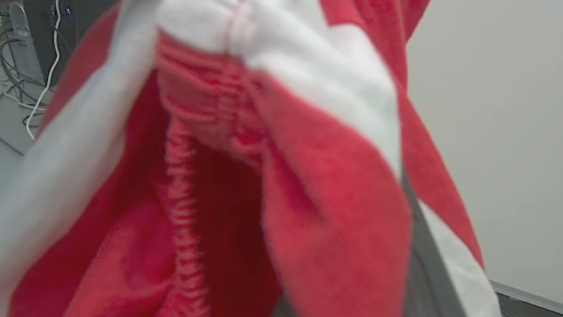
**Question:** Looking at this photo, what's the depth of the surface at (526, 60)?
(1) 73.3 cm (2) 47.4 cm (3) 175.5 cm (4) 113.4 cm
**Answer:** (2) 47.4 cm

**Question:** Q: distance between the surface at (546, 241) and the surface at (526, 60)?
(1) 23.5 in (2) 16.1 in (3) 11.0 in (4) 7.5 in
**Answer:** (3) 11.0 in

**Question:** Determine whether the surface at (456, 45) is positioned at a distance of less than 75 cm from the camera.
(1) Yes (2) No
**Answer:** (1) Yes

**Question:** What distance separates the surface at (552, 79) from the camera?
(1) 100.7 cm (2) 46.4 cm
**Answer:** (2) 46.4 cm

